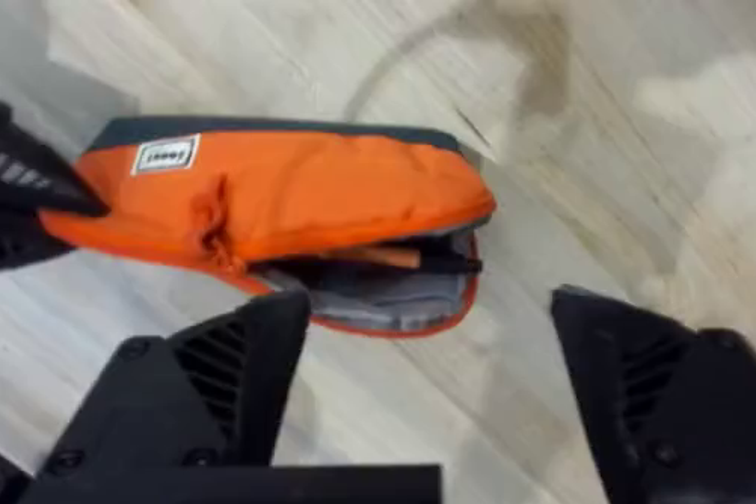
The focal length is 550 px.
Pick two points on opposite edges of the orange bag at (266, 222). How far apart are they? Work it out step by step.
Actual span ≈ 18.6 cm
Edge pixels: (111, 212), (472, 236)
Span in the image = √((472 − 111)² + (236 − 212)²) = 362 px
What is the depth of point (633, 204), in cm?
31.5
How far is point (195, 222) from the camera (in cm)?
25.8
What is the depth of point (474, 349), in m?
0.36
